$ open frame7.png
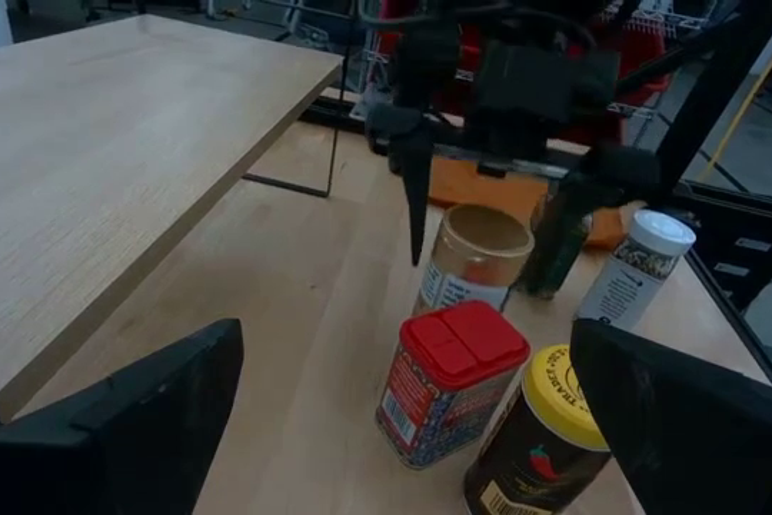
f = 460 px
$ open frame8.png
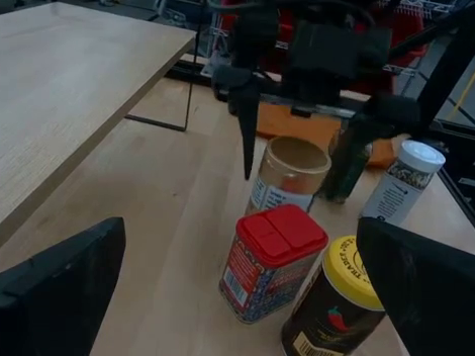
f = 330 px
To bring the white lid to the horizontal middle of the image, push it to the left.
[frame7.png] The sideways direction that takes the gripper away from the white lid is left.
